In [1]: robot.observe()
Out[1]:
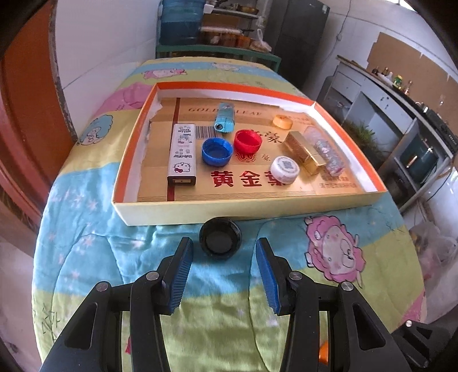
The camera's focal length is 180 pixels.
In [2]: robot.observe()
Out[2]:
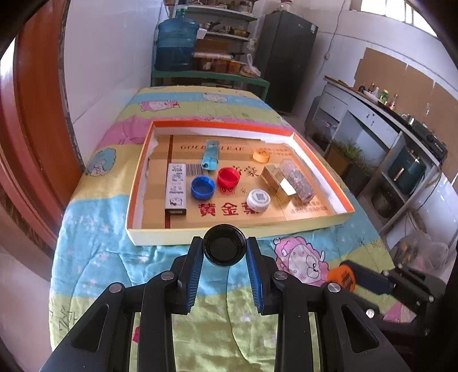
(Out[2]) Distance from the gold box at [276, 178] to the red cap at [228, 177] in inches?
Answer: about 2.7 inches
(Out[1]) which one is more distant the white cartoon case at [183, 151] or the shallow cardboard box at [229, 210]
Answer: the white cartoon case
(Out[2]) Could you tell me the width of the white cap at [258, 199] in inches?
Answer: about 1.2 inches
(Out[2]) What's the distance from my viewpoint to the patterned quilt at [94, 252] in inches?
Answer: about 5.6 inches
